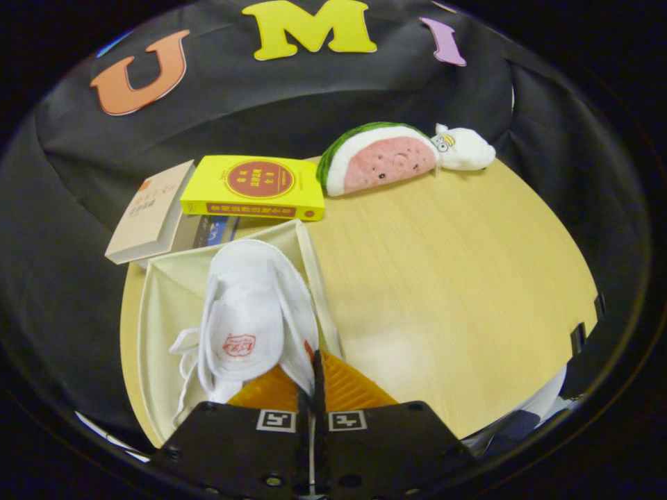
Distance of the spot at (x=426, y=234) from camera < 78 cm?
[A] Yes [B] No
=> [A] Yes
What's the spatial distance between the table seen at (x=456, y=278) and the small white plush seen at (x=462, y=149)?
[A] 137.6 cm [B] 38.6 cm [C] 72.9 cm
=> [B] 38.6 cm
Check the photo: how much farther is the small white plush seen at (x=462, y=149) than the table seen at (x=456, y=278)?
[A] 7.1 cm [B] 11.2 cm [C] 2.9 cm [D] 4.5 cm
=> [B] 11.2 cm
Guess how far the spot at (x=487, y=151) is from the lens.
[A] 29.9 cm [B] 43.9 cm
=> [B] 43.9 cm
